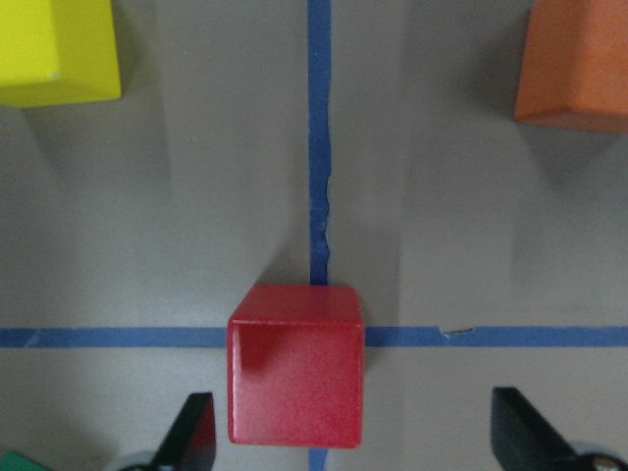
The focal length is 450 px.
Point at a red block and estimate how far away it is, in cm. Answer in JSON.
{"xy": [295, 347], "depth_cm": 16.3}
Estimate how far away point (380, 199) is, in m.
0.20
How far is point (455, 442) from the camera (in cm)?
21.7
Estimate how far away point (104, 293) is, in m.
0.21
